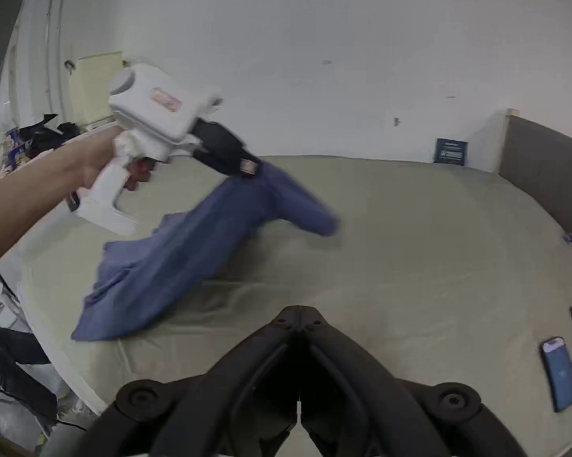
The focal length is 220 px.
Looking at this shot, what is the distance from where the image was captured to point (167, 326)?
34.8 centimetres

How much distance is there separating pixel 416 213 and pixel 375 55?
0.767m

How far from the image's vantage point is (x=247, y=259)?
48.1 centimetres

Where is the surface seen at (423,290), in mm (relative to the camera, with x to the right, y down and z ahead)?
(251, 120, 354)

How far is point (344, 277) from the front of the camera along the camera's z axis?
41.3 cm

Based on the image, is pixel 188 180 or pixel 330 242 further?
pixel 188 180

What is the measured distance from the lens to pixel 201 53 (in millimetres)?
954

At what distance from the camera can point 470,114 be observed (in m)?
0.736

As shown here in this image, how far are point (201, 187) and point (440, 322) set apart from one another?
0.863m

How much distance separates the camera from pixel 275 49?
861mm

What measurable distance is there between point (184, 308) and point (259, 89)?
1059 millimetres

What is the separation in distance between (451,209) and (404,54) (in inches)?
29.32

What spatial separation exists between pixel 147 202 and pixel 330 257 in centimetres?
72.0

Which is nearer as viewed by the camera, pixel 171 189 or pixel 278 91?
pixel 171 189

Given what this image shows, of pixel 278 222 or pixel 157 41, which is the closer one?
pixel 278 222

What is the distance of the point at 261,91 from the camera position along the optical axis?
1.004m

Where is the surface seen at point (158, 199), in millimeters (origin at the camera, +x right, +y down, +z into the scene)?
(-497, -103, 784)

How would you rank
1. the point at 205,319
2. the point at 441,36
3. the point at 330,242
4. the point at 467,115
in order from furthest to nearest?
1. the point at 467,115
2. the point at 441,36
3. the point at 330,242
4. the point at 205,319

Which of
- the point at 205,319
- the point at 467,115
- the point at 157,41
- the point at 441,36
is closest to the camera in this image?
the point at 205,319

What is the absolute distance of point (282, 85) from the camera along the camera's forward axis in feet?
3.146

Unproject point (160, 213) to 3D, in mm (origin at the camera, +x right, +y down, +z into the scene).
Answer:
(-422, -42, 681)

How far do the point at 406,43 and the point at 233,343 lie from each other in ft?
4.037

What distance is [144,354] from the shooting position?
0.298 m
